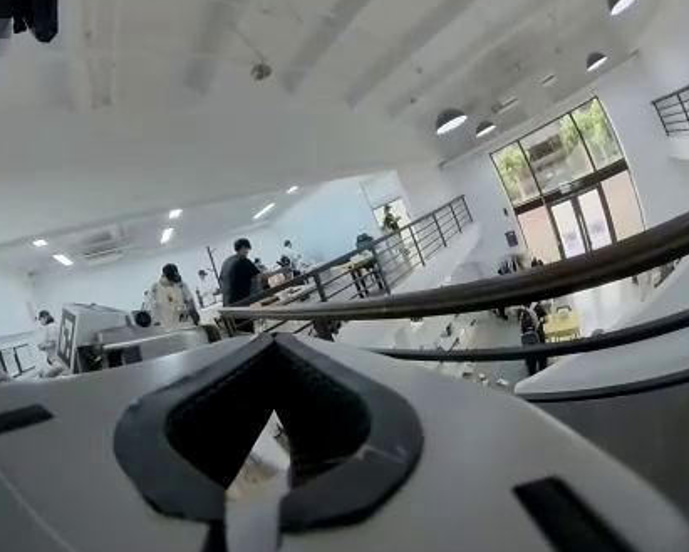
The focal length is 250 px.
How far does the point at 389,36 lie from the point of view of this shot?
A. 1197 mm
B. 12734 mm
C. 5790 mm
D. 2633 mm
D.
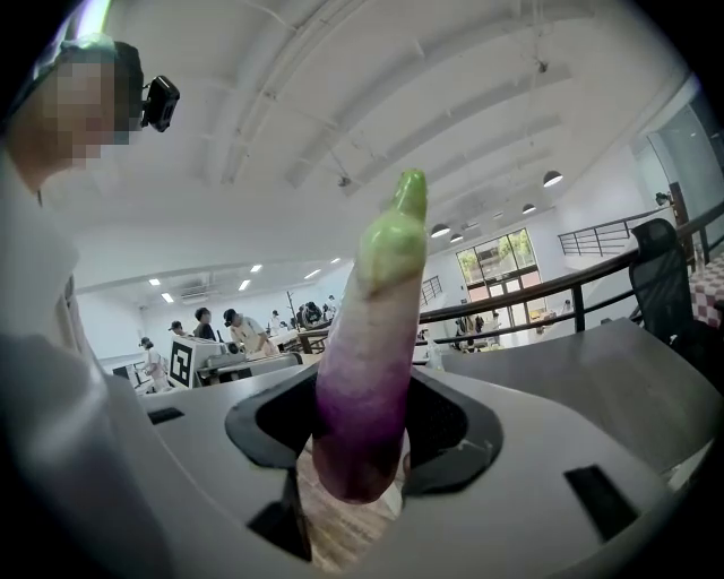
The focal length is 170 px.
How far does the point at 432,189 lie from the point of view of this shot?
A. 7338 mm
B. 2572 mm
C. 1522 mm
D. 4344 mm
D.
